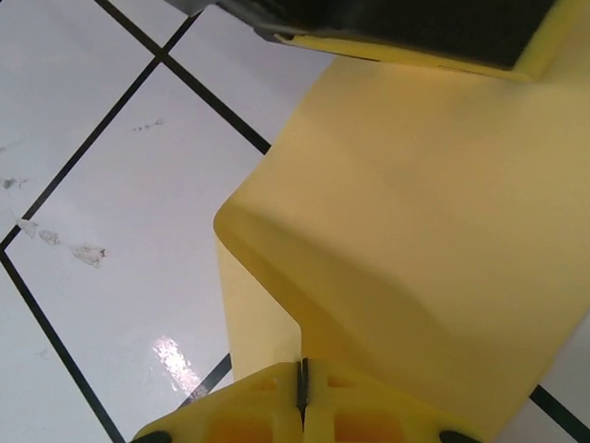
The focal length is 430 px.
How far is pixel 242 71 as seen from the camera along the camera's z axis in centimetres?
14.8

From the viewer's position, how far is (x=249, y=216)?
0.447 feet

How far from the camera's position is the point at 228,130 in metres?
0.146

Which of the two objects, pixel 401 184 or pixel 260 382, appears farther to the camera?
pixel 401 184

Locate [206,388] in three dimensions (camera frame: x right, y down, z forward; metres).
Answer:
(-0.027, 0.051, 0.129)

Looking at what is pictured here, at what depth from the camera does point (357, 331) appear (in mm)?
119

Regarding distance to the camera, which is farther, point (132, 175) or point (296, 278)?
point (132, 175)

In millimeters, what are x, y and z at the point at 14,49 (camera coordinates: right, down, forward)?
(-125, -77, 191)

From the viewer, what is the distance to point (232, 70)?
0.150 meters

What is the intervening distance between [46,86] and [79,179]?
0.049 meters

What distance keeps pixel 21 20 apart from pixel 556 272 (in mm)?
232

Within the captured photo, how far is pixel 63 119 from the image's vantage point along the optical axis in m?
0.172

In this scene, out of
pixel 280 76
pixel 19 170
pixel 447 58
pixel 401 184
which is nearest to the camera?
pixel 447 58

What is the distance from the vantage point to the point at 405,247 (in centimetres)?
11.9

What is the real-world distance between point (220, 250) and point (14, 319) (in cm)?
8.9

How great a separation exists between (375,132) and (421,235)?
0.110 ft

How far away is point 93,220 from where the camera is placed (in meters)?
0.157

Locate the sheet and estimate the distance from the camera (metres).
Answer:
(436,236), 0.117 metres
